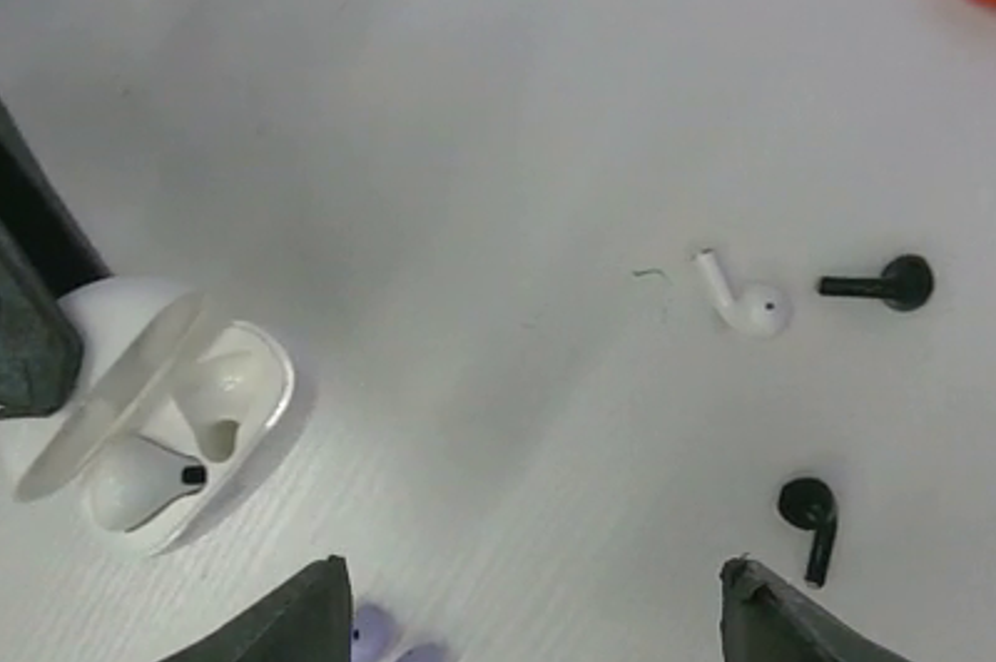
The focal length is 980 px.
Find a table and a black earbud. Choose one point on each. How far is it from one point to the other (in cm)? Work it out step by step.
Table: at (499, 118), depth: about 28.9 cm
Black earbud: at (877, 282), depth: about 27.8 cm
Difference across the image: about 12.0 cm
Depth difference = 28.9 - 27.8 = 1.1 cm
Distance = sqrt(difference across the image^2 + depth difference^2) = sqrt(12.0^2 + 1.1^2) = 12.1 cm
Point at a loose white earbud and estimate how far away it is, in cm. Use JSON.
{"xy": [743, 297], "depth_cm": 28.2}
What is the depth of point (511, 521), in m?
0.291
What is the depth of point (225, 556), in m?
0.293
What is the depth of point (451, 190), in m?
0.290
